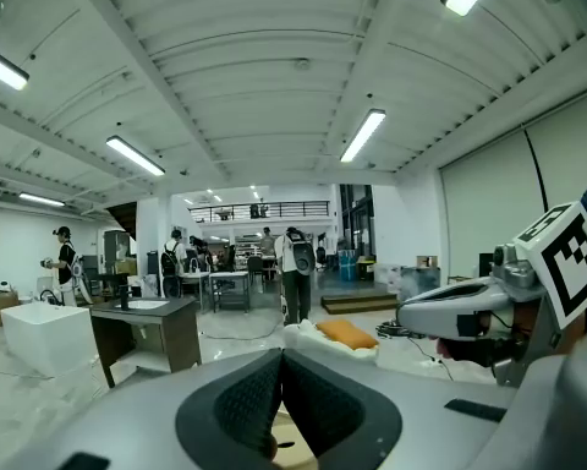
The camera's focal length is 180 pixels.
Input: Depth estimate for point (265, 134), please.
Output: 270 cm
Input: Depth estimate for point (299, 245), please.
Output: 249 cm
Input: Depth estimate for point (243, 195), please.
Output: 529 cm
Input: Depth estimate for point (432, 180), please.
Output: 311 cm
Input: Depth estimate for point (406, 187), please.
Output: 387 cm
Input: Depth estimate for point (390, 287), please.
Output: 396 cm
Input: How far off is point (220, 142) from whoever took this picture?
Output: 274 cm
Input: Q: distance between point (299, 245) and point (265, 134)?
Output: 177 cm
